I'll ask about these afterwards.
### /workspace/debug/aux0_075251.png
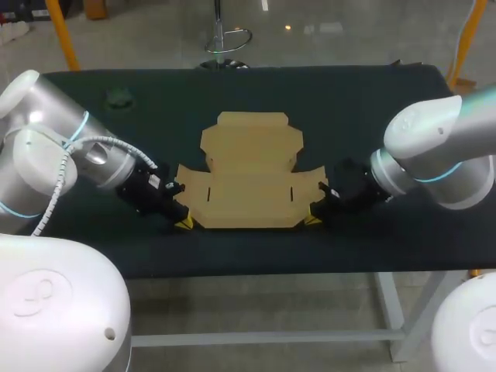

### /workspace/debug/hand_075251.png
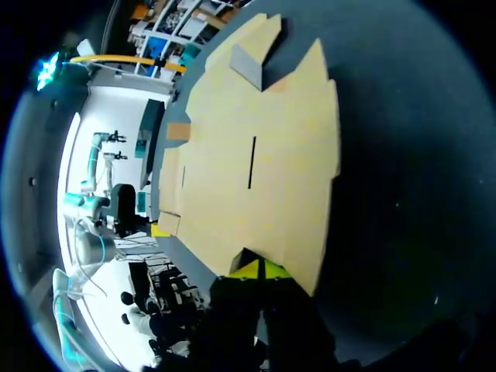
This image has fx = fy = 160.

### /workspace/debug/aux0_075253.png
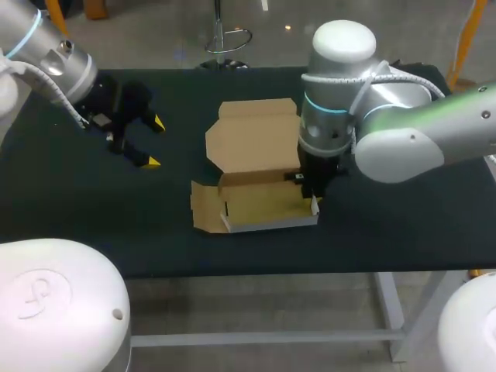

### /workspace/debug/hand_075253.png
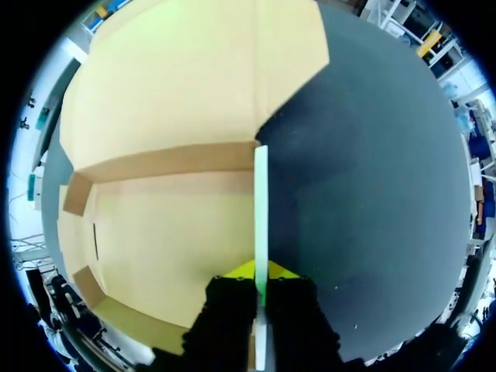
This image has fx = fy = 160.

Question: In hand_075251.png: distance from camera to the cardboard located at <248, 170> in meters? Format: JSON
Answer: {"answer_m": 0.14}

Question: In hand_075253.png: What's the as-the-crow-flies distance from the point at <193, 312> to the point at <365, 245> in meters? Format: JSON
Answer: {"answer_m": 0.15}

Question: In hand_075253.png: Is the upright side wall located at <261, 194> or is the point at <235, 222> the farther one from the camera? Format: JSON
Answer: {"answer": "point at <235, 222>"}

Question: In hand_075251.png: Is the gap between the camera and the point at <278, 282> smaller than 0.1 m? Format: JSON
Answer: {"answer": true}

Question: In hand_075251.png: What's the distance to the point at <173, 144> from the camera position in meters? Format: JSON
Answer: {"answer_m": 0.36}

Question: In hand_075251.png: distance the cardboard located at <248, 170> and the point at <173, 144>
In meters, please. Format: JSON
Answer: {"answer_m": 0.33}

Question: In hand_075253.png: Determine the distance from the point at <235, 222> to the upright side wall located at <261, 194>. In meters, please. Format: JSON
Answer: {"answer_m": 0.04}

